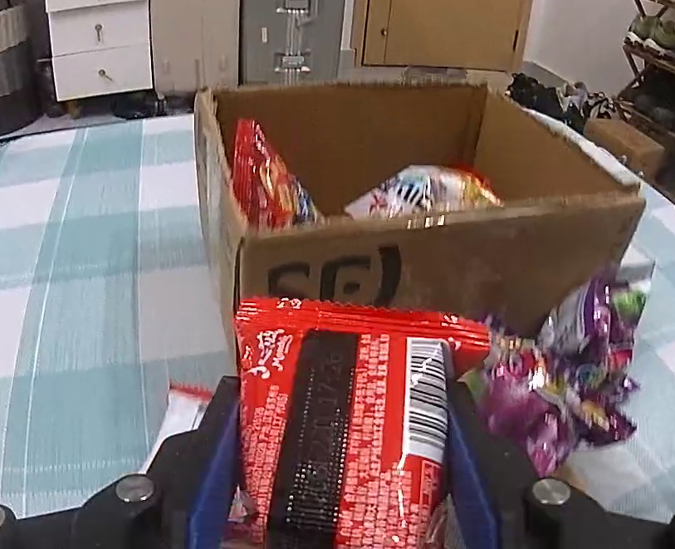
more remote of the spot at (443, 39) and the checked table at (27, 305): the spot at (443, 39)
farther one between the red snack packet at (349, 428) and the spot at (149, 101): the spot at (149, 101)
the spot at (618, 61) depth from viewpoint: 226.9 centimeters
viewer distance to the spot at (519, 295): 28.8 centimeters
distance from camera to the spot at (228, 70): 207.1 centimeters
